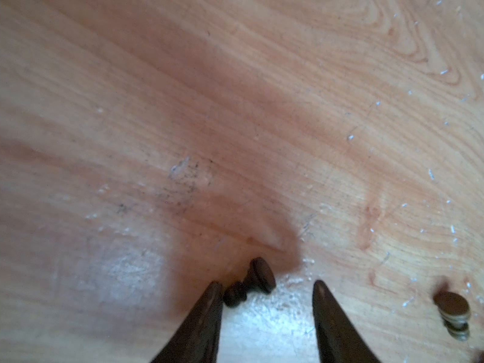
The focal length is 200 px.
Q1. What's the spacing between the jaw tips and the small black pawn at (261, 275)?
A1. approximately 8mm

